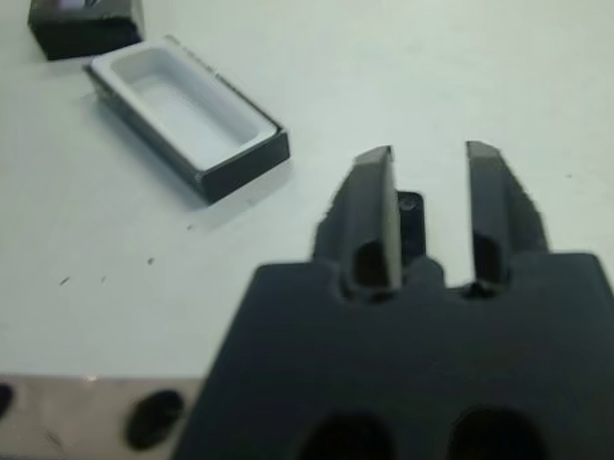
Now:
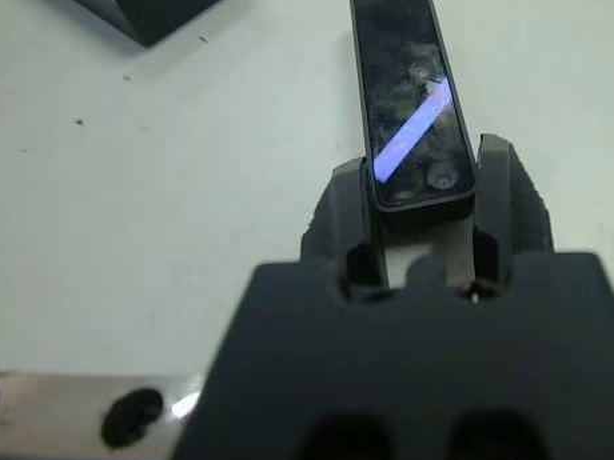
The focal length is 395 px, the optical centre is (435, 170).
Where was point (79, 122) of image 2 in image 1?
[150, 260]
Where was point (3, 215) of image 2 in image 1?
[83, 332]
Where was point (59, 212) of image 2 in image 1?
[129, 336]
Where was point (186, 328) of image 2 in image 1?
hidden
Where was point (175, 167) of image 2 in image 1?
[220, 309]
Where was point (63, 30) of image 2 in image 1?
[142, 176]
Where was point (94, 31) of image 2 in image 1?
[167, 182]
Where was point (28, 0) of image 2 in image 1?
[113, 143]
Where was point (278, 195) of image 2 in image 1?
hidden
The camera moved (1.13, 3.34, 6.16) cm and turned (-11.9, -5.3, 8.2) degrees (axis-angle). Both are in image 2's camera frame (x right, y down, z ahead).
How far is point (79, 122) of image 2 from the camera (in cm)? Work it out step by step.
In image 1: (150, 260)
Lens distortion: small
Corrected for the turn = (150, 260) rotated by (11.9, 5.3, -8.2) degrees = (219, 207)
Disparity in x = 219 - 79 = 140 px
Pixels from centre = 219 - 435 = -216 px
Depth = (focal length × move right - pixels from centre × move ahead) / disparity = (395 × 1.13 - (-216) × 6.16) / 140 = (446.35 - (-1330.56)) / 140 = 1776.91 / 140 = 12.7 cm
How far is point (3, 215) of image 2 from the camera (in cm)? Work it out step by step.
In image 1: (83, 332)
Lens distortion: too large to triangulate
Depth ≈ 10.8 cm
